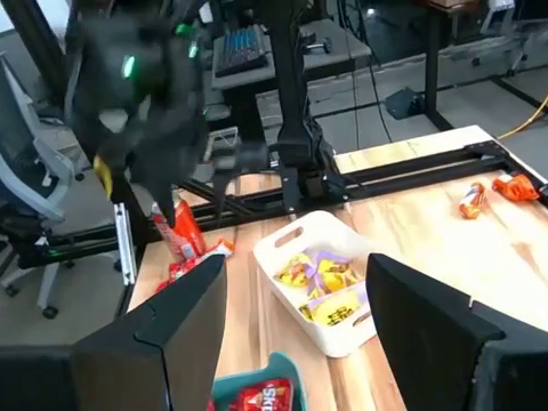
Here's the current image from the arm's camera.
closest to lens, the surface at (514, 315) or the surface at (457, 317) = surface at (457, 317)
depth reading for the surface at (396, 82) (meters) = 3.23
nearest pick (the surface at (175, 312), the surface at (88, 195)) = surface at (175, 312)
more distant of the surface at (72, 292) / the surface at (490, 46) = surface at (490, 46)
